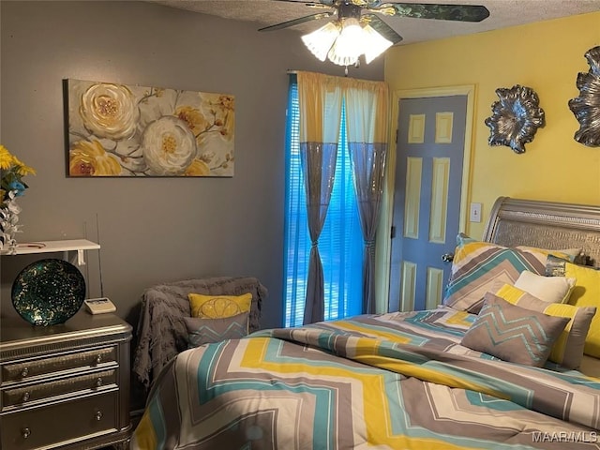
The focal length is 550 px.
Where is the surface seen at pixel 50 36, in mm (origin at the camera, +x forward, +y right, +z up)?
(2828, -1288, 974)

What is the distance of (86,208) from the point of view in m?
3.04

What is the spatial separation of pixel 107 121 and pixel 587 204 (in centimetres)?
272

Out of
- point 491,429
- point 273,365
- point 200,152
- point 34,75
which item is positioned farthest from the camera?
point 200,152

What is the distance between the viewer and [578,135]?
3107mm

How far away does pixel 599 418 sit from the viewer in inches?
67.7

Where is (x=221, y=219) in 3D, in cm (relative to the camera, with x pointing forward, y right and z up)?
(356, -51, 3)

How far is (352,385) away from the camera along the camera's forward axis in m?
2.00

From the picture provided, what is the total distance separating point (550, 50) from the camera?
3248 mm

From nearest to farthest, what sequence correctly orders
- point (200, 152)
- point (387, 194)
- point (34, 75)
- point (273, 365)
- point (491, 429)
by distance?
point (491, 429) < point (273, 365) < point (34, 75) < point (200, 152) < point (387, 194)

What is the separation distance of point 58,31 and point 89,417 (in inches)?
77.7

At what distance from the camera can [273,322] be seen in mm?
3891

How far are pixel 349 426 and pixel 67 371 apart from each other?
5.02 ft

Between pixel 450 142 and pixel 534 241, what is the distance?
96 centimetres

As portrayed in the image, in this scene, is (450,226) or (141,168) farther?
(450,226)

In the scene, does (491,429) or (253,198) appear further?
(253,198)

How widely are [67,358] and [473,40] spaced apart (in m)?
3.11

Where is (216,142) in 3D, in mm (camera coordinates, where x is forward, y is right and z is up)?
(3441, -526, 515)

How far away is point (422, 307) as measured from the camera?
13.6ft

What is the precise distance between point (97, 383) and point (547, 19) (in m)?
3.20

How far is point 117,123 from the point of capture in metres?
3.05

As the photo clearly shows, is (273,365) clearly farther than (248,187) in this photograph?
No

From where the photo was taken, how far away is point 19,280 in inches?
106
